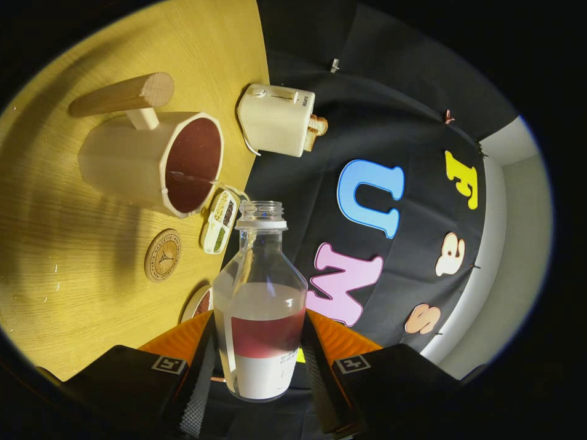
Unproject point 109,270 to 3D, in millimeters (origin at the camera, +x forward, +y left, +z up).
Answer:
(141, 193, -61)

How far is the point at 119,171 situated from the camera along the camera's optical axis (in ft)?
0.262

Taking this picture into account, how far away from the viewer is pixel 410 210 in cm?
80.9

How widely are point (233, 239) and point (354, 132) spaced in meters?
0.757

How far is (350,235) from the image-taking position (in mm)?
773

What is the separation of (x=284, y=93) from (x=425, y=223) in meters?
0.856

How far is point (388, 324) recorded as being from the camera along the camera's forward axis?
0.758 m

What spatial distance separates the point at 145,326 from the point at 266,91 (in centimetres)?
54.3

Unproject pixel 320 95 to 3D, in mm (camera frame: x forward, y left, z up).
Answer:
(825, -164, 714)

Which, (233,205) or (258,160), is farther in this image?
(258,160)

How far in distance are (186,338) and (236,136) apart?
18.73 inches

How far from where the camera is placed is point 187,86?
0.190m

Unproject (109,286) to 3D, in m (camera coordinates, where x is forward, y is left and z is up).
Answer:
(0.139, 0.198, -0.083)

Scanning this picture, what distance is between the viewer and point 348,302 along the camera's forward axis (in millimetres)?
749

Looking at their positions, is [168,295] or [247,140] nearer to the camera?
[168,295]

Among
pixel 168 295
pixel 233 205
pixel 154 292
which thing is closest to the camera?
pixel 154 292

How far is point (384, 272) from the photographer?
77.4cm

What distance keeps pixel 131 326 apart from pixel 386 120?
1.246 meters

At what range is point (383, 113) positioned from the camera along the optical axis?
0.853m

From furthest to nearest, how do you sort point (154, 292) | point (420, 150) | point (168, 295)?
point (420, 150) → point (168, 295) → point (154, 292)

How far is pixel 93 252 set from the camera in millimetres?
118

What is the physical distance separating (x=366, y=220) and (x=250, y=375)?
30.39 inches

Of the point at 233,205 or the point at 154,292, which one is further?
the point at 233,205
